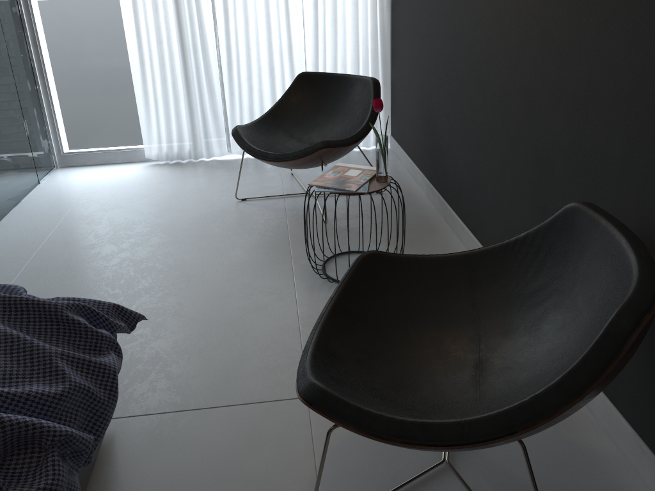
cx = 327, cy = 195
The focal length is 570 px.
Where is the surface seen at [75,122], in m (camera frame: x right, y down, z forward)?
(-1.85, -0.53, 4.15)

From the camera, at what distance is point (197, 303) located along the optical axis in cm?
239

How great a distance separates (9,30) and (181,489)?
322cm

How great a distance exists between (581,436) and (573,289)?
51 centimetres

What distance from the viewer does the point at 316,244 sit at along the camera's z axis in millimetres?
2860

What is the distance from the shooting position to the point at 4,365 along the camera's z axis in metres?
1.13

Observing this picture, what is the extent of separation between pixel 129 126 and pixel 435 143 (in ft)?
7.65

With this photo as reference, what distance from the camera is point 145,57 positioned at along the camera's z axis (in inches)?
155

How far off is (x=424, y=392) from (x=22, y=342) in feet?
3.07

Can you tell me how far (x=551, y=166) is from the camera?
1.87m

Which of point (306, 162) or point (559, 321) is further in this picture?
point (306, 162)

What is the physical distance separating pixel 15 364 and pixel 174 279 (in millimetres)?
1444

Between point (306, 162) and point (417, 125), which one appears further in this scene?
point (417, 125)

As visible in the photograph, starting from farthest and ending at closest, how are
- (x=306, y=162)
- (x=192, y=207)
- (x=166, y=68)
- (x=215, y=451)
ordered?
(x=166, y=68) → (x=192, y=207) → (x=306, y=162) → (x=215, y=451)

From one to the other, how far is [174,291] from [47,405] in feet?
4.57

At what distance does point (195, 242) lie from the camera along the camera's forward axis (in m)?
2.93

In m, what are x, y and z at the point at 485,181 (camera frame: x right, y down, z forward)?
(0.69, -0.06, 2.47)

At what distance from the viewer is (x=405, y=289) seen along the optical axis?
1731mm

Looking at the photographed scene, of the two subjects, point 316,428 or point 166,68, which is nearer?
point 316,428

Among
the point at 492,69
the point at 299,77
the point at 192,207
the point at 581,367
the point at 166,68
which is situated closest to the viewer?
the point at 581,367

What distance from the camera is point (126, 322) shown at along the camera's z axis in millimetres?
1515

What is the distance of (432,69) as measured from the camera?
3131 millimetres

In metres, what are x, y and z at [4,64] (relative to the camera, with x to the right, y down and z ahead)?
(-1.99, -0.80, 3.48)
